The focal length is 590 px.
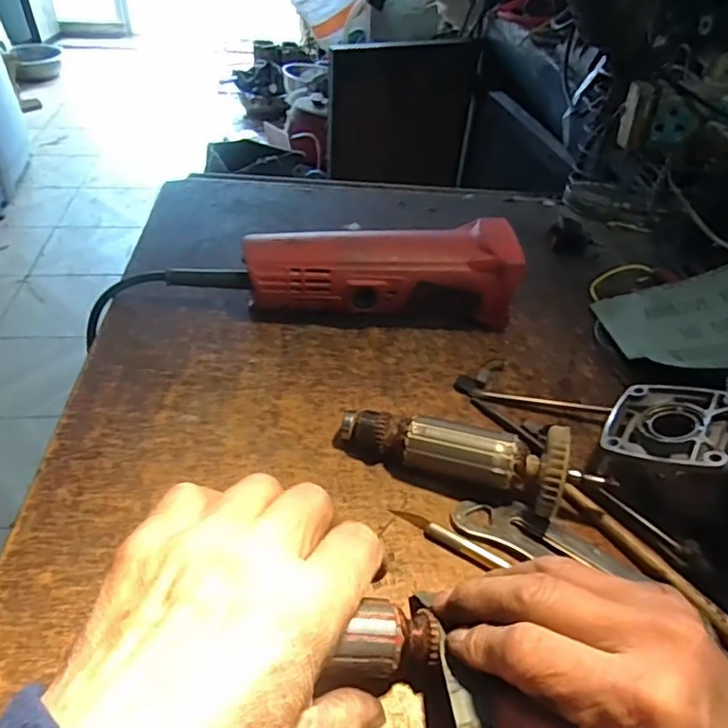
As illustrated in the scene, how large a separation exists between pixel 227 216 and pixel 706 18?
455 millimetres

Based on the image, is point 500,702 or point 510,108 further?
point 510,108

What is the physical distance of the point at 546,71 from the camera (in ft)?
3.418

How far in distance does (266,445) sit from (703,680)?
24.1 cm

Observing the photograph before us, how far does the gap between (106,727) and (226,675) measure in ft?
0.111

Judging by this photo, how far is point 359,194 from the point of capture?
0.615m

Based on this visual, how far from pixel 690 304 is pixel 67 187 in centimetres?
231.3

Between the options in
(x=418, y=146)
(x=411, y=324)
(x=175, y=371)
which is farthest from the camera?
(x=418, y=146)

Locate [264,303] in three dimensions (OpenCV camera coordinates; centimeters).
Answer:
(-7.1, -4.3, 42.6)

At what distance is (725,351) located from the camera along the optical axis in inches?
17.29

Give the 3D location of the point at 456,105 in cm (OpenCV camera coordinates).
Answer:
(23.7, -66.1, 151.8)

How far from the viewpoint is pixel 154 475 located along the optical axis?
0.332m

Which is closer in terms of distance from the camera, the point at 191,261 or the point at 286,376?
the point at 286,376

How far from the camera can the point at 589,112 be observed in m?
0.852

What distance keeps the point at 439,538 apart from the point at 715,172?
1.617 ft

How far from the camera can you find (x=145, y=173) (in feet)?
7.425

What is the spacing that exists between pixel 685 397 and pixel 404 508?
7.20 inches

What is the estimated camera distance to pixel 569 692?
20.1 cm

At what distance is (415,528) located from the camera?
12.85 inches

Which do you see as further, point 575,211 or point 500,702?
point 575,211

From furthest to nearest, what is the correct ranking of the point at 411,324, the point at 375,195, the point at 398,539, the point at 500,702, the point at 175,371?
the point at 375,195
the point at 411,324
the point at 175,371
the point at 398,539
the point at 500,702

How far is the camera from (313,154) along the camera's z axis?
2207mm

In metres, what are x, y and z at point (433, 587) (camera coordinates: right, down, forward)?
(0.036, 0.114, 0.303)
